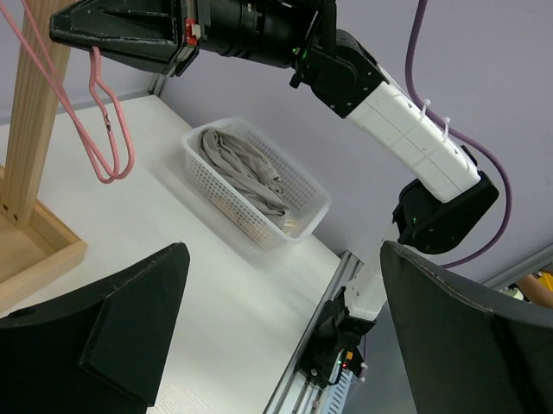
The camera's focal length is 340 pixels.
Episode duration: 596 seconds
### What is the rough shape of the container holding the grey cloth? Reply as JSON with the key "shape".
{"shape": "rectangular"}

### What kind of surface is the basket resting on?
A white tabletop

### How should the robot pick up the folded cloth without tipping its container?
Pinch it gently and lift straight up

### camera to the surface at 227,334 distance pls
600 millimeters

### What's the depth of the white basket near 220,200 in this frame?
764 millimeters

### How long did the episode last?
596 seconds

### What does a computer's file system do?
It organises how files are stored, named and found on a storage device.

